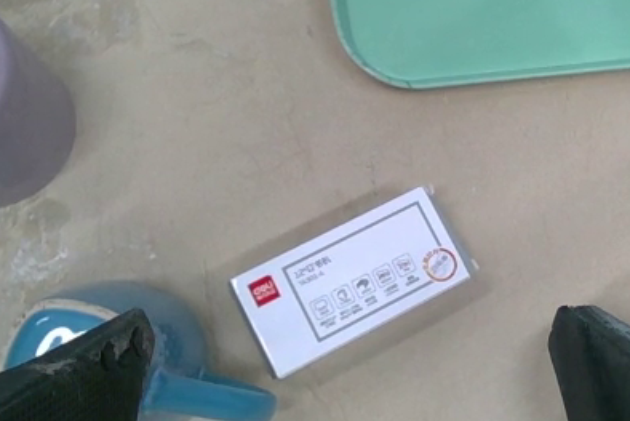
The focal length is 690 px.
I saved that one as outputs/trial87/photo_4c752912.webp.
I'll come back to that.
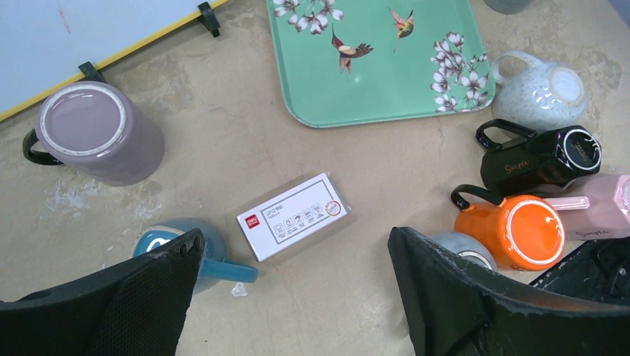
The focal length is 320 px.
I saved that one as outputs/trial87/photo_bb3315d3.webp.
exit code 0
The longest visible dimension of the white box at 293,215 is 11.4 centimetres.
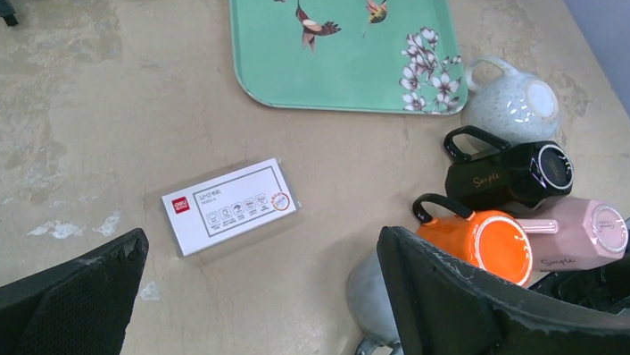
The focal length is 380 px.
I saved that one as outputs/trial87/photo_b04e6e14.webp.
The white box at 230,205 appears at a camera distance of 34.3 centimetres.
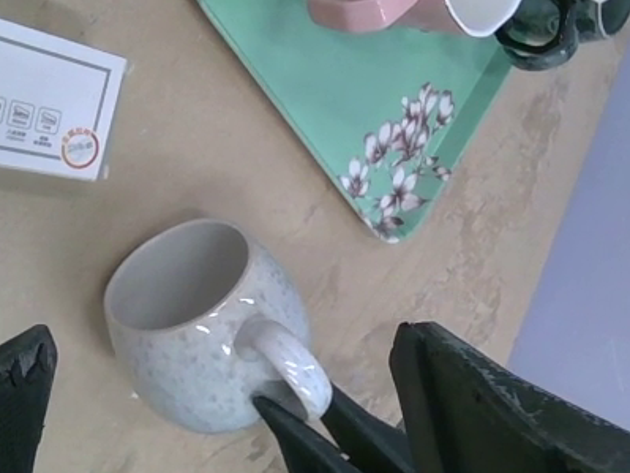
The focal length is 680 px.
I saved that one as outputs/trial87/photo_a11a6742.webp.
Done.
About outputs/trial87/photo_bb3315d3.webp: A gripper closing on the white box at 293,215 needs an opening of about 5.6 centimetres.
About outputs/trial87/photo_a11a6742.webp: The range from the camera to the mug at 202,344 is 30.3 centimetres.
